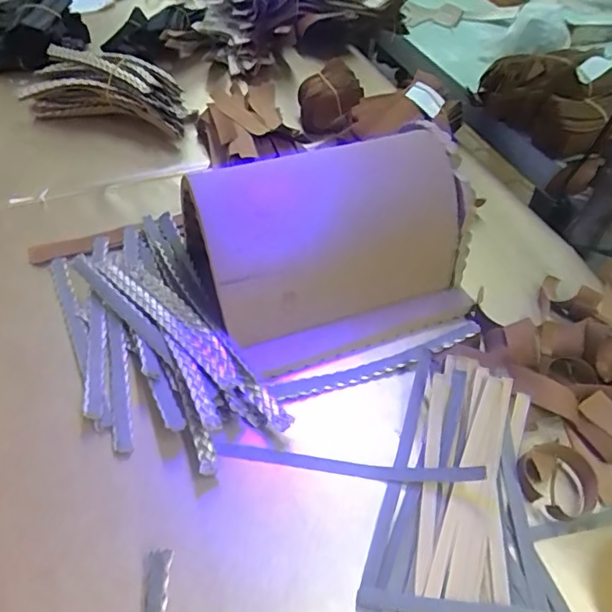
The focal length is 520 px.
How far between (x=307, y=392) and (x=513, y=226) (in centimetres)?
26.8

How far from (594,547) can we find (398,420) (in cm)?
13.6

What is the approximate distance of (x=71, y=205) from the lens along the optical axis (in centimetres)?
49.9

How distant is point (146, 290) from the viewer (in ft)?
1.308

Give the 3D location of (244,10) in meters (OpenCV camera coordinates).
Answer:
(-0.078, -0.372, 0.659)

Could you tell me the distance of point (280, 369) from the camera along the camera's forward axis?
375mm

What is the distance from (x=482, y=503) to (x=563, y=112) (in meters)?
0.366

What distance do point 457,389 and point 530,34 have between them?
44.1cm

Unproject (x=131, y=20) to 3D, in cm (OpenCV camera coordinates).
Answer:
(-23.9, -39.0, 71.4)

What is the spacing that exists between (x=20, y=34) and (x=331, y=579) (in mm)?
706

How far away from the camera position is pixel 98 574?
295mm

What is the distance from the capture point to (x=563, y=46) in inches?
22.48

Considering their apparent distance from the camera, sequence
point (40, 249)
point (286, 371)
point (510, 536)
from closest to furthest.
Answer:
point (510, 536) < point (286, 371) < point (40, 249)

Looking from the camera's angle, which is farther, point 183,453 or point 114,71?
point 114,71

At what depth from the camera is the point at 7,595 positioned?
0.950 ft

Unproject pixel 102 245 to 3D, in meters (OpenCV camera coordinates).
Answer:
(-0.172, -0.052, 0.443)

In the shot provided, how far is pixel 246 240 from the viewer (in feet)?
1.131

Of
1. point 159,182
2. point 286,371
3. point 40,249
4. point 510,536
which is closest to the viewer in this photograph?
point 510,536

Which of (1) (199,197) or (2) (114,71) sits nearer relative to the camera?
(1) (199,197)

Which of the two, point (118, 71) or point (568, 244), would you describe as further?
point (118, 71)

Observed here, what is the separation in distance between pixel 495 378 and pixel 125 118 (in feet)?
1.556

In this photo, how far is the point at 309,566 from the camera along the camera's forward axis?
29.9 centimetres

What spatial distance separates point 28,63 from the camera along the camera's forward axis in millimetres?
652
